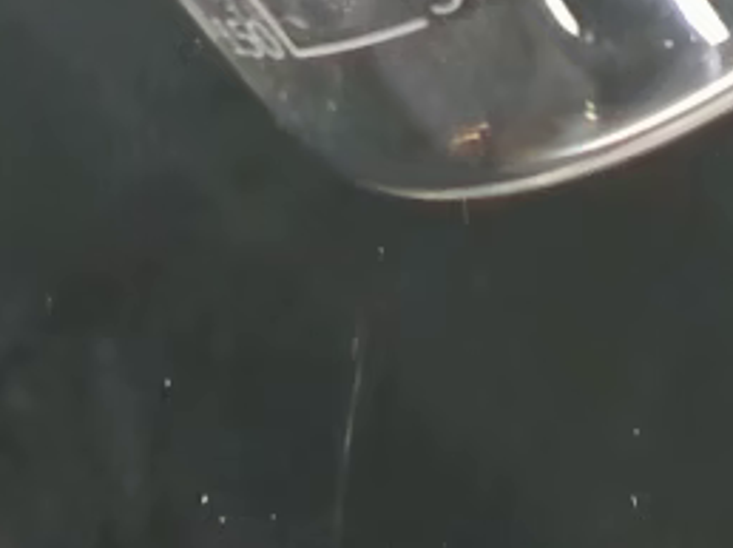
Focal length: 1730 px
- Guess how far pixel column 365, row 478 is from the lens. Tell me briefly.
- That's 13.9 inches.
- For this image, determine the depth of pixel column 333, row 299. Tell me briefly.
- I'd say 13.5 inches.
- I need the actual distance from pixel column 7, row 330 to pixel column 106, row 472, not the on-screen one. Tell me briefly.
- About 1.3 inches.
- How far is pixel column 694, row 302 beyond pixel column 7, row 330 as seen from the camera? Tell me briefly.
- About 4.1 inches.
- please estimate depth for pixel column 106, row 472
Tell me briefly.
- I'd say 12.4 inches.
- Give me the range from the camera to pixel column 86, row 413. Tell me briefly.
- About 12.3 inches.
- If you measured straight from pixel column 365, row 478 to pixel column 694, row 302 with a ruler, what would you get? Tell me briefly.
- About 3.8 inches, straight-line.
